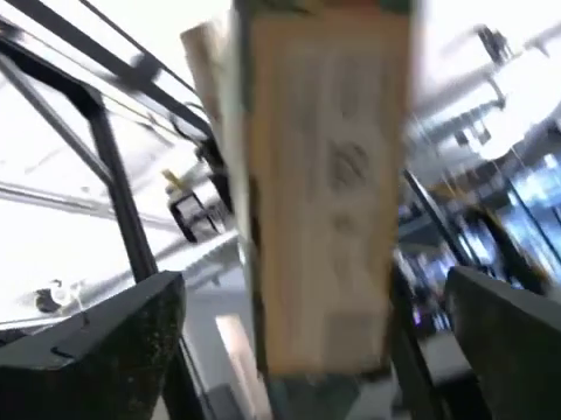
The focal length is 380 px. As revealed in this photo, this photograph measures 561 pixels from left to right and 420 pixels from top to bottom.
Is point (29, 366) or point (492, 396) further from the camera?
point (492, 396)

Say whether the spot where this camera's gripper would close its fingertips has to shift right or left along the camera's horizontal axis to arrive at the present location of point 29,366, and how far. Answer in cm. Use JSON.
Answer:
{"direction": "left", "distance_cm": 4.7}

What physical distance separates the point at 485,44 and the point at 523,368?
3.859 meters

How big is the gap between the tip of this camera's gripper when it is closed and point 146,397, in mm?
53

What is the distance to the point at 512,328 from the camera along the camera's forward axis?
0.080m

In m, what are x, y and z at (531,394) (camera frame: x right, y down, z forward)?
(0.051, 0.038, 0.075)

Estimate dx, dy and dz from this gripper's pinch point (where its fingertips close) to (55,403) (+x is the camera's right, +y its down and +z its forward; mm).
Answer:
(-45, 9, -54)

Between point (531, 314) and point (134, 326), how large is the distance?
0.081 meters

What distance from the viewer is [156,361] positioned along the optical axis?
0.286ft

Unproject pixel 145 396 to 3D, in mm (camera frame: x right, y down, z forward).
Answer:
(-30, 41, 83)

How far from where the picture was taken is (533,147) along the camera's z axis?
4112 mm

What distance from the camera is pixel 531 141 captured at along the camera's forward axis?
4126mm

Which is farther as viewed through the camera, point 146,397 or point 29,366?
point 146,397

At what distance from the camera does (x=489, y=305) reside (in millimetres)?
87

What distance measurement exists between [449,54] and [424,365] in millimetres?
3350

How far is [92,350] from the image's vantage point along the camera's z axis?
0.063m

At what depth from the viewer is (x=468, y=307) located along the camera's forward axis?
95 millimetres

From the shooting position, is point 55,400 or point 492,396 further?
point 492,396

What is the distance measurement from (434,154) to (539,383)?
454.9 centimetres

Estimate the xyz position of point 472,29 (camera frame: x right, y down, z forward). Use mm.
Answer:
(1577, -1480, 3068)

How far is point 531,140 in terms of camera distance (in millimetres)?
4126

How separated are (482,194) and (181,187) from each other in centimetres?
440.5

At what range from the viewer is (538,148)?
13.422ft

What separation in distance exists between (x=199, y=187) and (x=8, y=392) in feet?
1.258
